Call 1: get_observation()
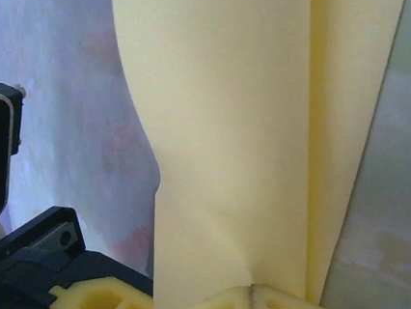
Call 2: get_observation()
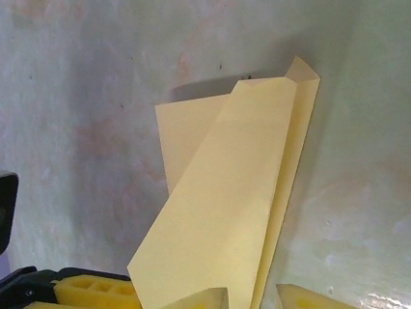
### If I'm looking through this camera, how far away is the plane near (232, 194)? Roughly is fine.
145 mm

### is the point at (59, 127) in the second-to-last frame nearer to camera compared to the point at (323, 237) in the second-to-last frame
no

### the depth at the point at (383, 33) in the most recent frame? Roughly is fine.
96 mm

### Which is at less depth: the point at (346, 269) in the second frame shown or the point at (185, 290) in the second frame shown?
the point at (346, 269) in the second frame shown

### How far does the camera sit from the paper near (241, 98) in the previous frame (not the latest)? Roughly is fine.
84 mm

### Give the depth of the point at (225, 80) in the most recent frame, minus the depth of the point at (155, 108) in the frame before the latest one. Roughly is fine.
33 mm

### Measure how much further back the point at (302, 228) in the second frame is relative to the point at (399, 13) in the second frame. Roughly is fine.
36 mm

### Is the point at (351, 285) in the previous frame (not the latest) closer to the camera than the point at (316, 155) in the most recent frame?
yes

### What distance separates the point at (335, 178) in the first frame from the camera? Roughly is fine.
71 mm

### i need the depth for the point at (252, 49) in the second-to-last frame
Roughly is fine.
79 mm

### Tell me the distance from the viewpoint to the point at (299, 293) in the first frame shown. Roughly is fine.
81 mm

